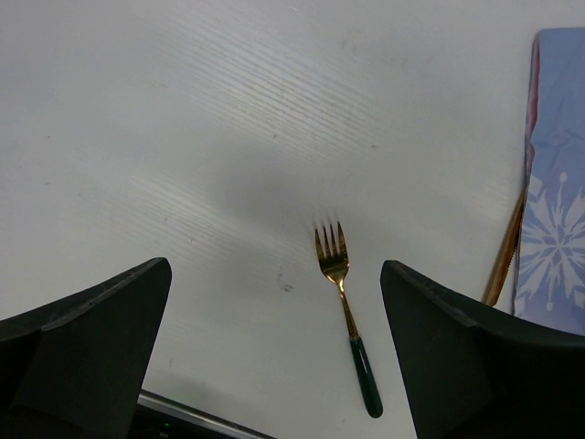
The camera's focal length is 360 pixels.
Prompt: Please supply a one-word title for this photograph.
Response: Fork

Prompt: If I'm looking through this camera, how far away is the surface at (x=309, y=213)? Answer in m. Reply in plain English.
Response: The image puts the surface at (x=309, y=213) at a depth of 0.277 m.

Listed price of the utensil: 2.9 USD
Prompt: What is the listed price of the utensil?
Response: 2.9 USD

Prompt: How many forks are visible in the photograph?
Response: There is one fork visible.

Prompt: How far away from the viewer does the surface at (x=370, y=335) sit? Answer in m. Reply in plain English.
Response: Looking through the camera, the surface at (x=370, y=335) is about 0.304 m away.

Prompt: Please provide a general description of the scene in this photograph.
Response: The photograph shows a pale, flat surface viewed from above, with a gold-coloured fork with a dark green handle lying between two dark gripper fingers. At the right edge there is a light blue item bearing a white snowflake design, with a thin brown object partly visible beside it.

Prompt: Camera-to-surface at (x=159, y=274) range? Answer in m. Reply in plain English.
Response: The surface at (x=159, y=274) sits 0.138 m from the camera.

